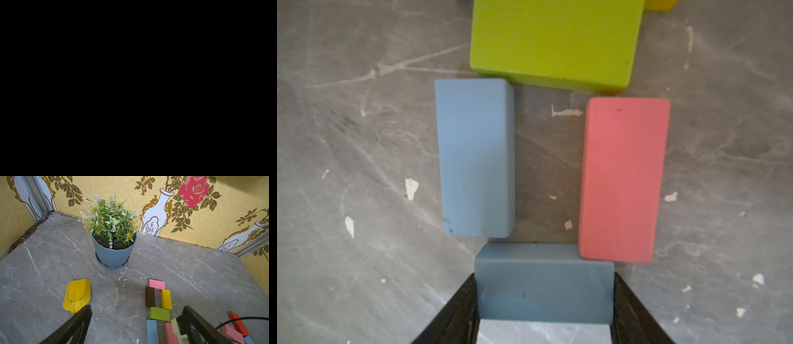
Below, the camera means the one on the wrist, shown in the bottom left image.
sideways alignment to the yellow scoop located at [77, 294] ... 0.16 metres left.
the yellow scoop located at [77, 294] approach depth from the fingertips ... 0.12 metres.
